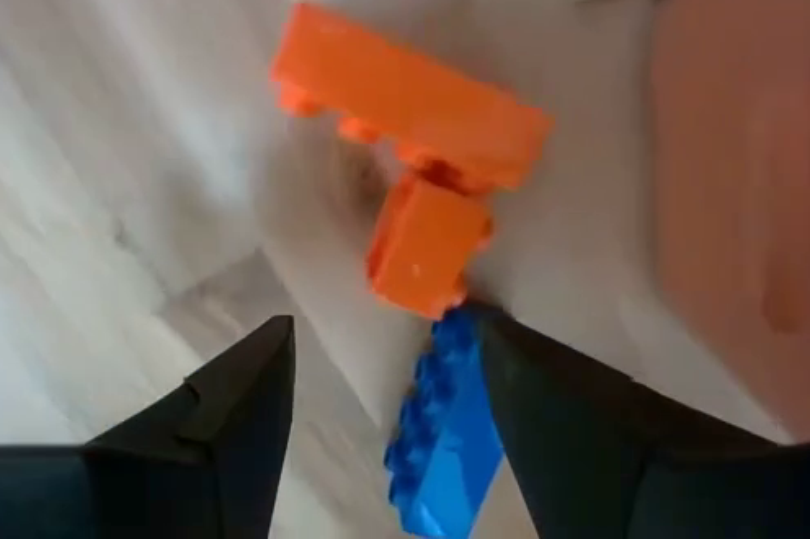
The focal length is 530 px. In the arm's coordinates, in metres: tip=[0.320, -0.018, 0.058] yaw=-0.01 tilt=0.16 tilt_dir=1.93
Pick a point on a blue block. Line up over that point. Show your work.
Blue block: pixel (443, 456)
Going straight down, the gripper lands at: (384, 308)
Offset right in the picture: about 0.016 m
Offset up in the picture: about -0.044 m
Picture right, in the arm's axes = (cos(yaw), sin(yaw)) = (cos(-0.01), sin(-0.01)) = (1.000, -0.010)
Picture up, in the arm's axes = (-sin(yaw), cos(yaw)) = (0.010, 1.000)
Move = offset right * picture right + offset up * picture up = 0.016 * (1.000, -0.010) + (-0.044) * (0.010, 1.000) = (0.016, -0.044) m
Target = tip + move = (0.320, -0.018) + (0.016, -0.044) = (0.336, -0.062) m
Length of the move = sqrt(0.016^2 + (-0.044)^2) = 0.047 m
Already lined up (within 0.02 m)? 0.047 >= 0.02, so no
